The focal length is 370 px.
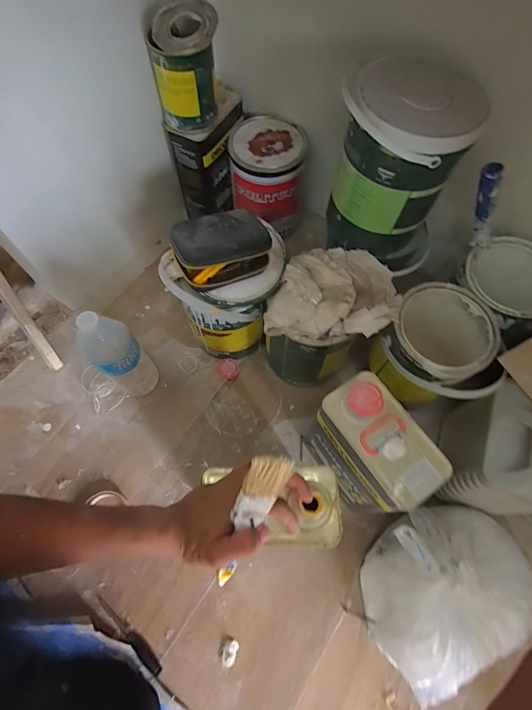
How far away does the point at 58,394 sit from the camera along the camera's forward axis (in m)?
0.734

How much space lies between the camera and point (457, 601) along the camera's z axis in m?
0.491

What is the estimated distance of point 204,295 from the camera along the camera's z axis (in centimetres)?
56.4

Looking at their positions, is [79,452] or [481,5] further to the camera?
[79,452]

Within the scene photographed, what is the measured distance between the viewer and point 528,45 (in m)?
0.513

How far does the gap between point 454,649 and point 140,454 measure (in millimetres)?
567

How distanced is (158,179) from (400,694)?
1.053 m

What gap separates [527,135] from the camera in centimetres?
58.5

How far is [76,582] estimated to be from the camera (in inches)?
23.77

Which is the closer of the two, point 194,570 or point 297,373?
point 194,570

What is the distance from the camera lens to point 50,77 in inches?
26.54

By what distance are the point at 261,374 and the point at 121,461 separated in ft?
1.031

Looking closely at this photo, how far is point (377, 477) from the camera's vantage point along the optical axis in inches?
17.72

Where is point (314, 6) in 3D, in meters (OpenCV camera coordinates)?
(0.080, -0.576, 0.607)

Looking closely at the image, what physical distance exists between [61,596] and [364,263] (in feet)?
2.422

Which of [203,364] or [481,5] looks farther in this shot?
[203,364]

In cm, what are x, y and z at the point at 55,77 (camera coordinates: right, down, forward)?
(-39.3, -51.9, 68.7)

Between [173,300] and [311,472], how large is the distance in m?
0.535

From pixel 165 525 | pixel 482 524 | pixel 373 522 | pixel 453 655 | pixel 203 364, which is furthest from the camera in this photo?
pixel 203 364

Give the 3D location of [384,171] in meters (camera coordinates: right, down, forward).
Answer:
(0.158, -0.244, 0.489)

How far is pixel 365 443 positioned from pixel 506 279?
48.6 centimetres

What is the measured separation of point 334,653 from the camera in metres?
0.576

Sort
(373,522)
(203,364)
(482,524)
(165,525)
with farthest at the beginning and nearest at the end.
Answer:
(203,364)
(373,522)
(482,524)
(165,525)
